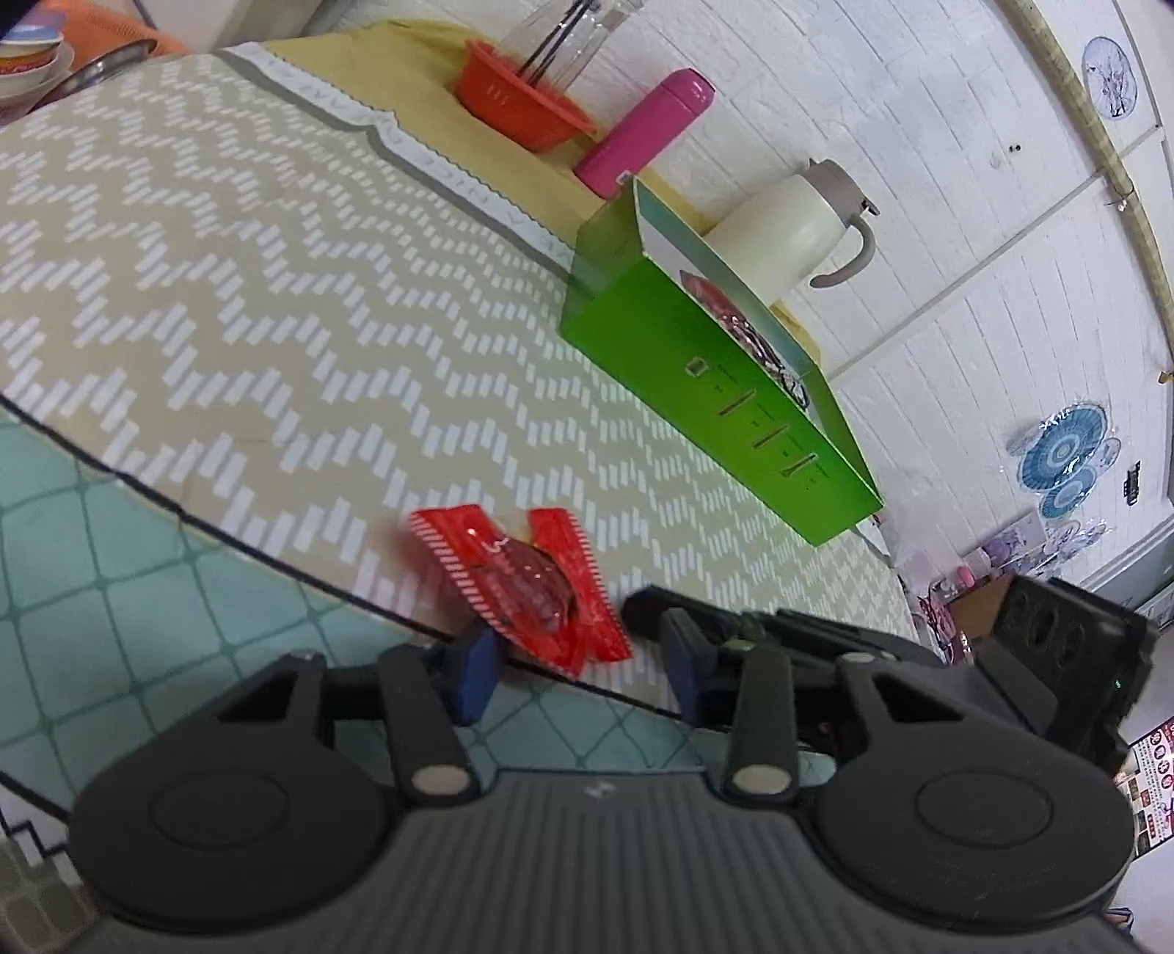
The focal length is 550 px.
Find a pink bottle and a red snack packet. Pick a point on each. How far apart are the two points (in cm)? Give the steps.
Pink bottle: pixel (682, 97), depth ≈ 50.1 cm
Red snack packet: pixel (556, 531), depth ≈ 19.3 cm
Difference across the image ≈ 46.9 cm
Depth difference = 50.1 − 19.3 = 30.8 cm
Total distance = √(difference across the image² + depth difference²) = √(46.9² + 30.8²) = 56.1 cm
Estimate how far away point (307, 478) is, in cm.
14.2
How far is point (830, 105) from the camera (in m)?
0.56
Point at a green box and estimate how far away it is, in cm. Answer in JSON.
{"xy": [629, 312], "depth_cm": 28.9}
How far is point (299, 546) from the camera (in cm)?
12.9
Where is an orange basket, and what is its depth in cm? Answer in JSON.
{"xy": [540, 117], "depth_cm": 44.8}
